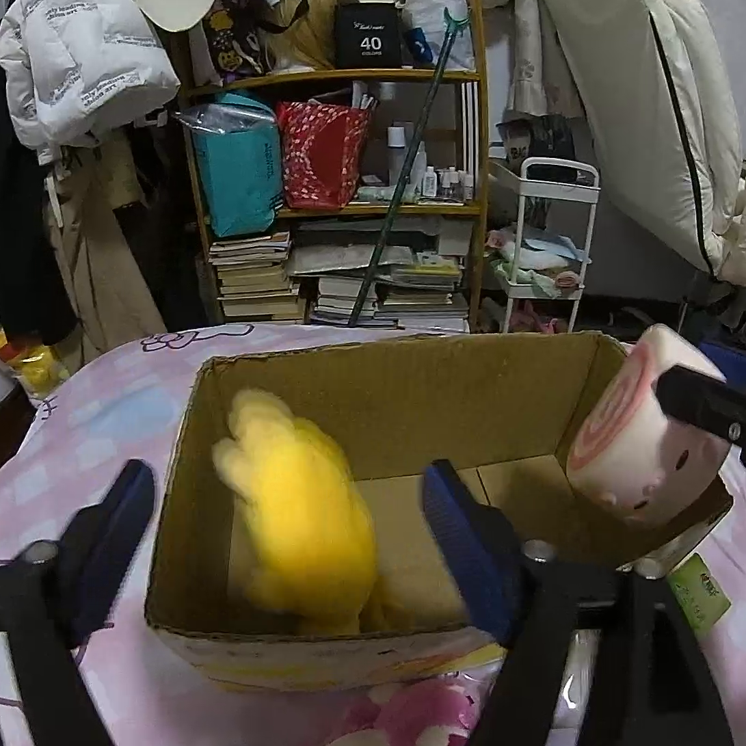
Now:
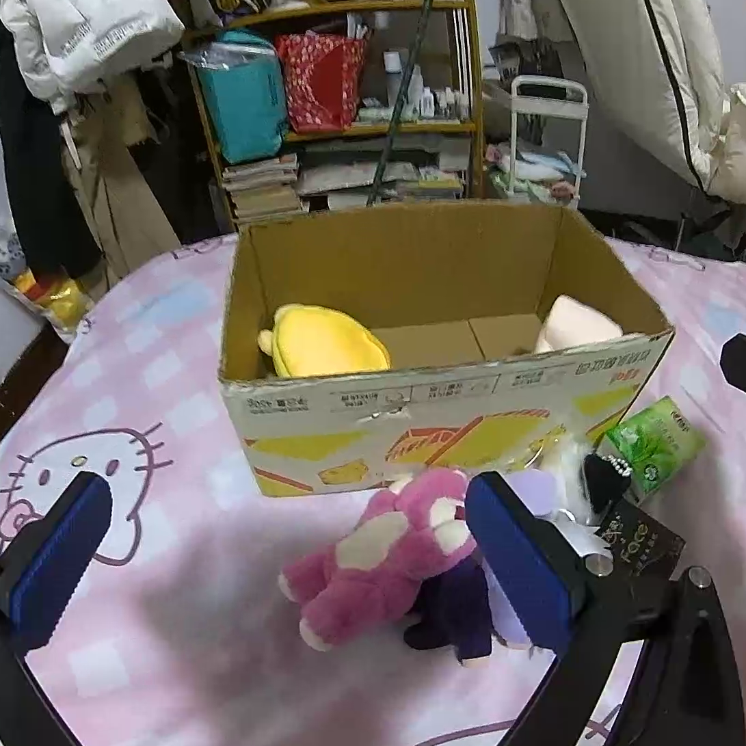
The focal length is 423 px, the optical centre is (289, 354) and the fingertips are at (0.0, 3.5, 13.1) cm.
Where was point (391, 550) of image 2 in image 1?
out of view
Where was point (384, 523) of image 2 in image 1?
out of view
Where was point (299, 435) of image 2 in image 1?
[256, 669]
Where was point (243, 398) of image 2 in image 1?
[180, 642]
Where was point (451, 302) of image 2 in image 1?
[457, 445]
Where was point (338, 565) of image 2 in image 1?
out of view
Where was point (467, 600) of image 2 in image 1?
out of view
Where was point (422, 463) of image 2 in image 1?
[412, 674]
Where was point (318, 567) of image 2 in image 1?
out of view
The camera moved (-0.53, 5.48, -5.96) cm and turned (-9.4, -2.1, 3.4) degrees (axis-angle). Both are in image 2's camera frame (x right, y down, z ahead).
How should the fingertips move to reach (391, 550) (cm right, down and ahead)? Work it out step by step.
In image 1: out of view, so can't triangulate
Depth by eye: about 18.4 cm
Right of the camera: about 4.9 cm
Down from the camera: about 9.5 cm
Offset = (right, down, depth) - fingertips = (4.9, 9.5, 18.4) - (0.0, 3.5, 13.1) = (4.9, 6.0, 5.3) cm
Is that point where the fingertips would close? no
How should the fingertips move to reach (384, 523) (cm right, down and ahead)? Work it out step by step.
In image 1: out of view, so can't triangulate
Depth by eye: about 20.2 cm
Right of the camera: about 4.9 cm
Down from the camera: about 8.7 cm
Offset = (right, down, depth) - fingertips = (4.9, 8.7, 20.2) - (0.0, 3.5, 13.1) = (4.9, 5.2, 7.1) cm
Is that point where the fingertips would close? no
